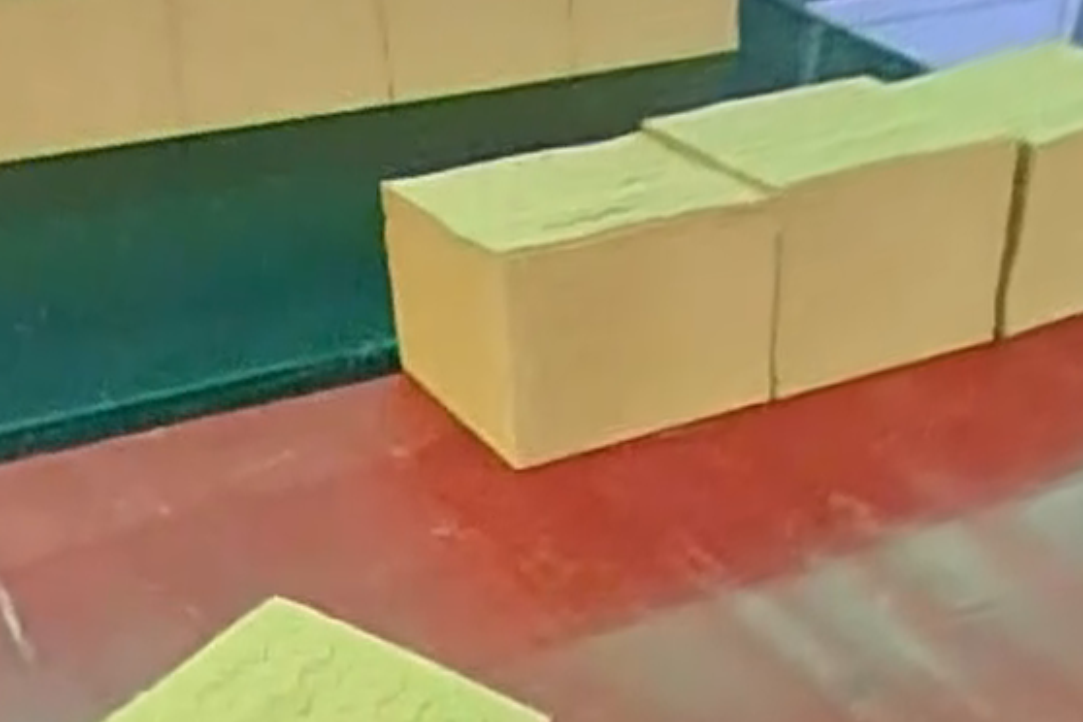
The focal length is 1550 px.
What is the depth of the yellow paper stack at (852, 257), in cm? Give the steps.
Opposite edges: (646, 132), (1011, 135)
Actual span ≈ 20.4 cm
Span in pixels = sqrt((1011 - 646)^2 + (135 - 132)^2) = 365 px
Depth = focal length * actual span / span in pixels = 1550 * 20.4 / 365 = 86.6 cm
